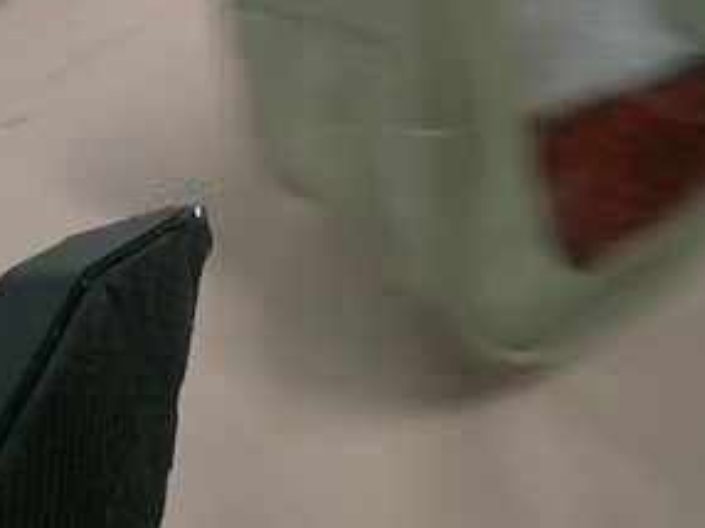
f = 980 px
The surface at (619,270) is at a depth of 8.7 in.
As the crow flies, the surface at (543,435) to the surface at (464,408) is 0.7 in.
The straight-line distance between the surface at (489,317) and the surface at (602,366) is 1.3 in.
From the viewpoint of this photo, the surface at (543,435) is 8.2 in away.
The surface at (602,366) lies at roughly 8.6 in from the camera.
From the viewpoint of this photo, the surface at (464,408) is 8.5 in away.
